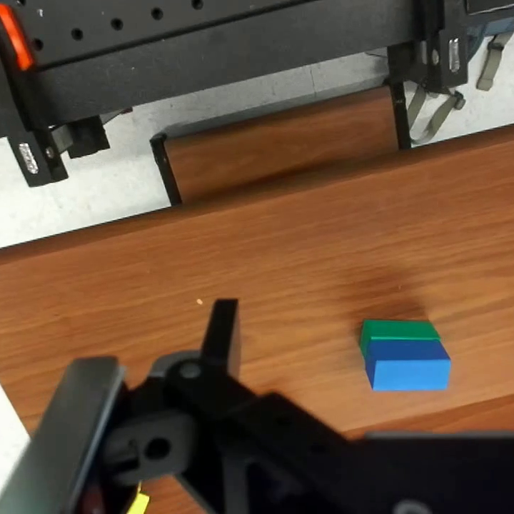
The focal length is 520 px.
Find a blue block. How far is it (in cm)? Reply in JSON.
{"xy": [409, 373], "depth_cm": 42.3}
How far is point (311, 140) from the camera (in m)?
0.907
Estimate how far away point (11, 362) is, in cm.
45.4
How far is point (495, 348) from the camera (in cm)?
48.1
